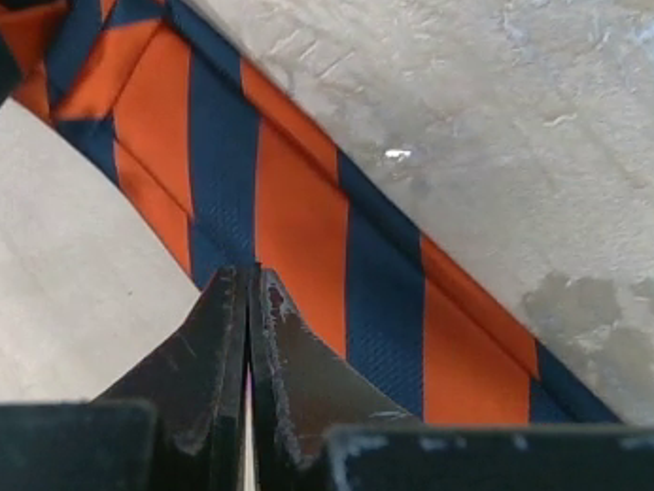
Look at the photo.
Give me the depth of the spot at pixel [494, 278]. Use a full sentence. The distance from the camera to the spot at pixel [494, 278] comes out to 176 millimetres.
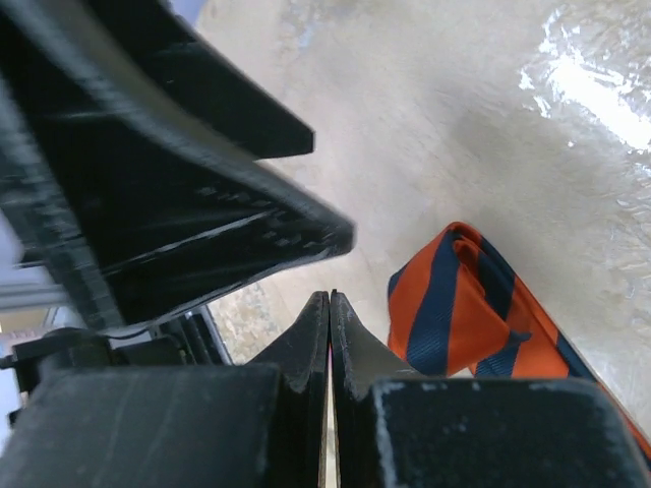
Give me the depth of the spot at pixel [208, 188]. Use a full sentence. The distance from the camera to the spot at pixel [208, 188] comes out to 110 millimetres.
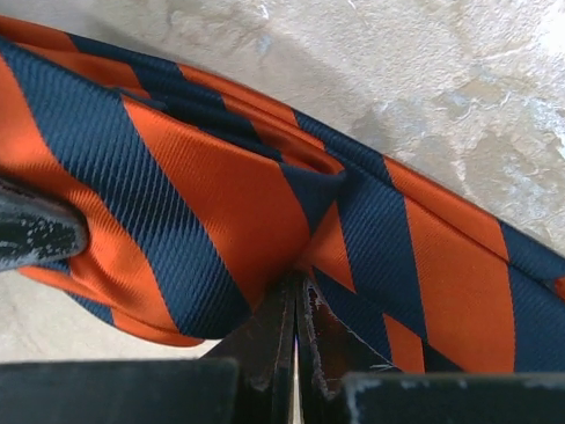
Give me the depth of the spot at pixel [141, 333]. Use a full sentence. The distance from the camera to the spot at pixel [141, 333] comes out to 127 millimetres.
